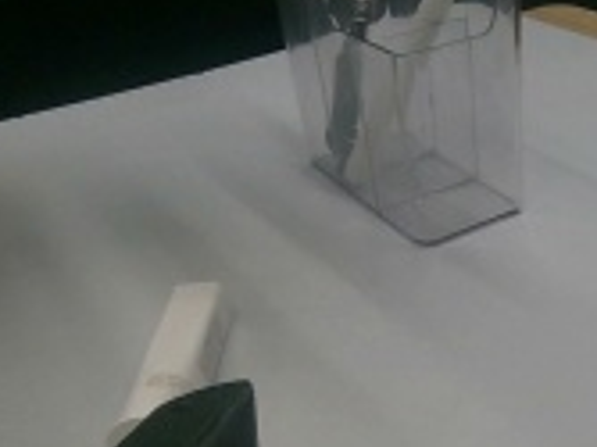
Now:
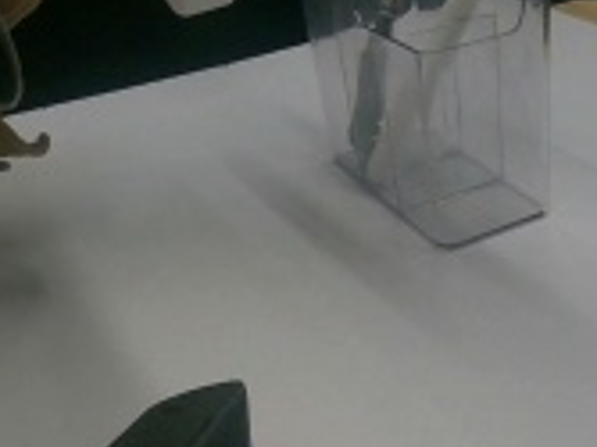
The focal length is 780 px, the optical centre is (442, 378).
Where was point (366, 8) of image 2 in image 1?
[341, 14]
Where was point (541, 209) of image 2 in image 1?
[516, 206]
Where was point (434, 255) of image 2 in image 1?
[413, 253]
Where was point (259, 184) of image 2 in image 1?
[237, 187]
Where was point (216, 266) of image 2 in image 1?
[197, 267]
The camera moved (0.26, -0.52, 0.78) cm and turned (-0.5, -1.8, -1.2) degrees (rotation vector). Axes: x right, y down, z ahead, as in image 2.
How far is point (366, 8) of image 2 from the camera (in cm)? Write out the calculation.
Same point in image 1: (341, 14)
Lens distortion: small
With the camera's turn undone = (341, 14) rotated by (0.5, 1.8, 1.2) degrees = (373, 5)
Parallax in x = 373 - 366 = 7 px, too small to triangulate
Estimated depth ≈ 33.9 cm
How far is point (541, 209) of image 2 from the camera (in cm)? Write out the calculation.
Same point in image 1: (516, 206)
Lens distortion: small
With the camera's turn undone = (516, 206) rotated by (0.5, 1.8, 1.2) degrees = (545, 200)
Parallax in y = 200 - 209 = -9 px, too small to triangulate
Estimated depth ≈ 36.0 cm
